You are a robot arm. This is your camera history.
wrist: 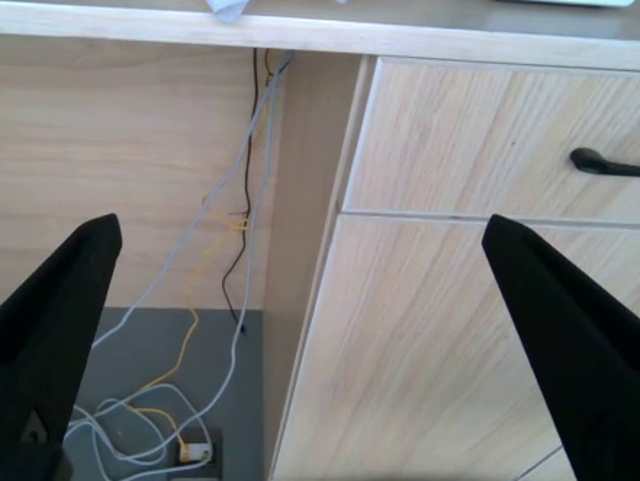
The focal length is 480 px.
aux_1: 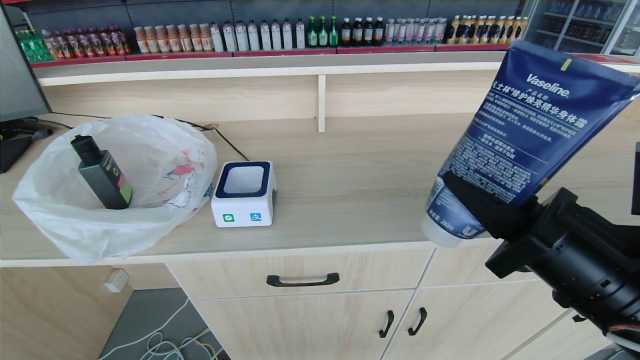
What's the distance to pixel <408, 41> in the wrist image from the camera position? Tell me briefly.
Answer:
The camera is 10.2 inches from pixel <408, 41> in the wrist image.
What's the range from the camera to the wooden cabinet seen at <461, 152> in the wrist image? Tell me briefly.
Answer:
I'd estimate 12.4 inches.
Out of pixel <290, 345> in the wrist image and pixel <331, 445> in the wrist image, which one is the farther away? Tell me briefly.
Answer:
Pixel <331, 445> in the wrist image is more distant.
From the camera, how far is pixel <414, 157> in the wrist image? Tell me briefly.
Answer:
I'd estimate 12.4 inches.
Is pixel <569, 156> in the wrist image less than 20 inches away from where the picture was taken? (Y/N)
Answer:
Y
